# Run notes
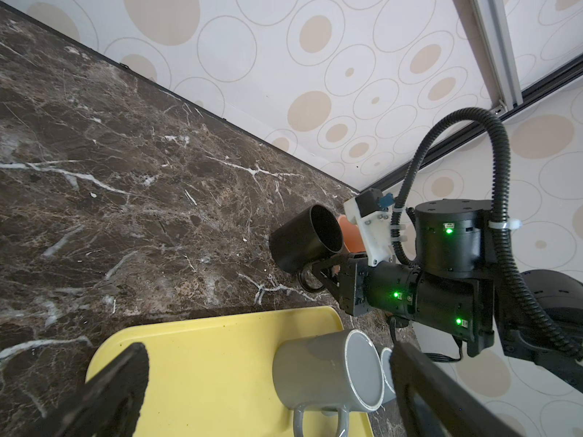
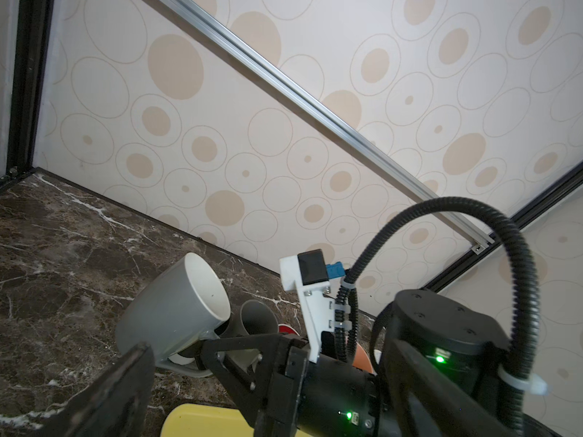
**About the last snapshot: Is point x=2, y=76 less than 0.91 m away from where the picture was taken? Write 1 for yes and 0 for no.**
1

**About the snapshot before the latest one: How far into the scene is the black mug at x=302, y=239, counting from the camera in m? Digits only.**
0.377

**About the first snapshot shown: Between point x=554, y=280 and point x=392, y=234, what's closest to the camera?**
point x=554, y=280

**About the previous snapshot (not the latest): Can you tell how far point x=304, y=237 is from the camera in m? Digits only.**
0.374

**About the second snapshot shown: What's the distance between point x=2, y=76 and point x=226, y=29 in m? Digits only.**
0.400

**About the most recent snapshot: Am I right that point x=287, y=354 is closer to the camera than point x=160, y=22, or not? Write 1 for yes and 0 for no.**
1

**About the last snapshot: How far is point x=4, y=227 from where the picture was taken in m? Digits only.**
0.369

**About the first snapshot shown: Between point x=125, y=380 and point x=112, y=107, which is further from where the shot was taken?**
point x=112, y=107

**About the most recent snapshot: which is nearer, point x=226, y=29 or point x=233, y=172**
point x=226, y=29

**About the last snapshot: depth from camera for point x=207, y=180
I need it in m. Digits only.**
0.603

